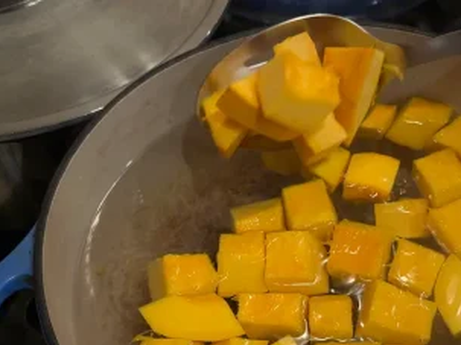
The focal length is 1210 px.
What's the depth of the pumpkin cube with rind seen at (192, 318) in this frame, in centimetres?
about 56 cm
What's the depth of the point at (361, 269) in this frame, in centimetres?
about 58 cm
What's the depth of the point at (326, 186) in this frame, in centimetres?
about 61 cm
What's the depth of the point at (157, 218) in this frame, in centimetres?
about 62 cm
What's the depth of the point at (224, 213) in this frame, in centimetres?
about 62 cm
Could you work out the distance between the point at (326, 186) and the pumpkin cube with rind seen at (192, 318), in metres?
about 0.10 m
